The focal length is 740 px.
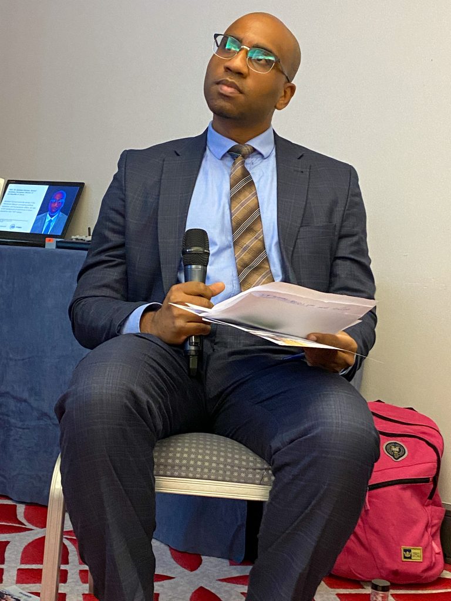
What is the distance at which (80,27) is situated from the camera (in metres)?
2.91

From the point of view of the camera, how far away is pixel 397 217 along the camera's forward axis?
2182mm

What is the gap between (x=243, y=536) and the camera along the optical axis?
193cm

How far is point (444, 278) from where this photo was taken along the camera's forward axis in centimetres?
210

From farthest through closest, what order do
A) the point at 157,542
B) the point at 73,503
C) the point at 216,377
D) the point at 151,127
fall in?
the point at 151,127 → the point at 157,542 → the point at 216,377 → the point at 73,503

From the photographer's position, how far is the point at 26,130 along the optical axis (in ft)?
10.1

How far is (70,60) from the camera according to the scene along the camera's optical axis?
293cm

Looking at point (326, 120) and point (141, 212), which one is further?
point (326, 120)

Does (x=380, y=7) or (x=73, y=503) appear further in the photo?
(x=380, y=7)

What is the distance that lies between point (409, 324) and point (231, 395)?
906 millimetres

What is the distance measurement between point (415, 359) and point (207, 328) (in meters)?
1.02

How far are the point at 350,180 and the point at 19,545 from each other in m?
1.24

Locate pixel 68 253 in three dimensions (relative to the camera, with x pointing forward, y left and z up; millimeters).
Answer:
(2129, 451, 136)

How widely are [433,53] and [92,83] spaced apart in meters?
1.35

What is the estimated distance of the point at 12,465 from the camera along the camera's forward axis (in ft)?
7.28

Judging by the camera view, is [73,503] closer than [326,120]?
Yes

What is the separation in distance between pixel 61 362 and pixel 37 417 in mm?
185

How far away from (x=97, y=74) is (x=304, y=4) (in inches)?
35.8

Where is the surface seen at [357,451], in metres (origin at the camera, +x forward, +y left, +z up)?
(1.18, -0.21, -0.24)

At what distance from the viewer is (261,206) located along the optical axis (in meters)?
1.64

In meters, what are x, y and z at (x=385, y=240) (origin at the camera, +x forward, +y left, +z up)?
(2.21, -0.48, 0.18)

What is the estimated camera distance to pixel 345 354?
4.34ft

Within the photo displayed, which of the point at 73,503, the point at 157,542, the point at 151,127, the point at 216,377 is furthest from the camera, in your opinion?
the point at 151,127
